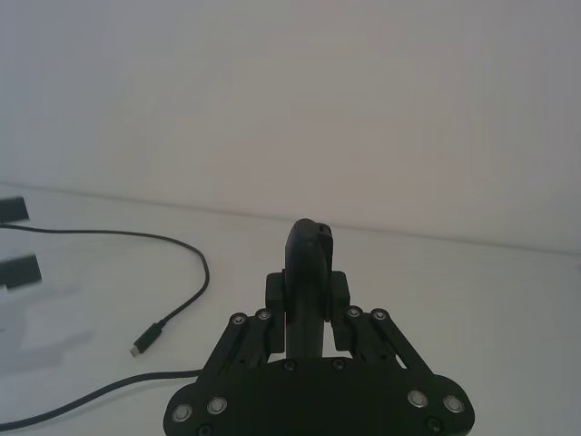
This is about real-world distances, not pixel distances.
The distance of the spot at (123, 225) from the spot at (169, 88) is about 0.19 m.
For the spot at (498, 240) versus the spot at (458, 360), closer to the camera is the spot at (458, 360).
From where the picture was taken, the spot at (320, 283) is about 0.15 m away.
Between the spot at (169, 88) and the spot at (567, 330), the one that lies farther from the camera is the spot at (169, 88).
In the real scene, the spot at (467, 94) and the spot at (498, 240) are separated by 0.21 m, point to point.
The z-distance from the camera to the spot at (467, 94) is 0.41 m.
